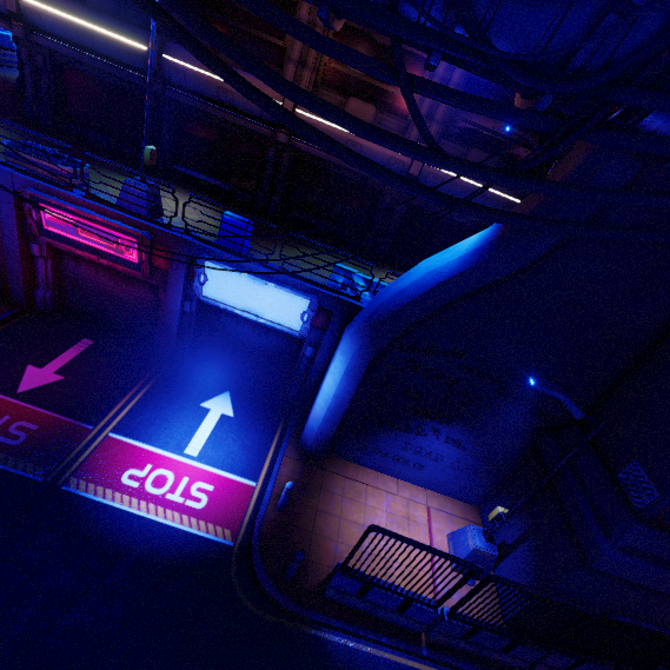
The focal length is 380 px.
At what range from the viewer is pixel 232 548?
9226 mm

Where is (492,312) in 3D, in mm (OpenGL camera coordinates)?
(3843, 550, -9166)

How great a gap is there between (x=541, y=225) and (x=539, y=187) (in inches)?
22.8

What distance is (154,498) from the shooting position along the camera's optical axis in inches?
376

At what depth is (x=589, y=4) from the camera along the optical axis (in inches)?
162

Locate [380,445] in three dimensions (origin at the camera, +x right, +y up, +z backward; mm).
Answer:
(1450, -3482, -11869)

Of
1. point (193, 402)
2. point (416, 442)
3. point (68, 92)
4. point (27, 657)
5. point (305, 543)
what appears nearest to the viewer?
point (27, 657)

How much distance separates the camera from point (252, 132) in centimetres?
1514

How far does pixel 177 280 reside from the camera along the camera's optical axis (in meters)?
11.8

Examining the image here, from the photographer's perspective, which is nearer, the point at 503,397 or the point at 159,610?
the point at 159,610

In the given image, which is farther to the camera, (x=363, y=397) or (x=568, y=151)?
(x=568, y=151)

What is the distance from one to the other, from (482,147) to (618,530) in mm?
13015

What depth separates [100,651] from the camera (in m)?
7.00

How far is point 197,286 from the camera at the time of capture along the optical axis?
11.6m

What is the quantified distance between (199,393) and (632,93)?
41.5ft

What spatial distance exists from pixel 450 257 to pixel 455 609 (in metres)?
7.86

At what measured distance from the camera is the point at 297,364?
44.1 ft

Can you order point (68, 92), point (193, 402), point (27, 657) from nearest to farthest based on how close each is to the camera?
point (27, 657) → point (193, 402) → point (68, 92)

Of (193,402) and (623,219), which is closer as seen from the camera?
(623,219)

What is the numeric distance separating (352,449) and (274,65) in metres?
14.1

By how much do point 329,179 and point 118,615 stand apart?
15220 mm

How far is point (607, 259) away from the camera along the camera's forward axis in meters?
8.21

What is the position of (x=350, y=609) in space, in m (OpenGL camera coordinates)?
(0.36, -6.42, -8.82)
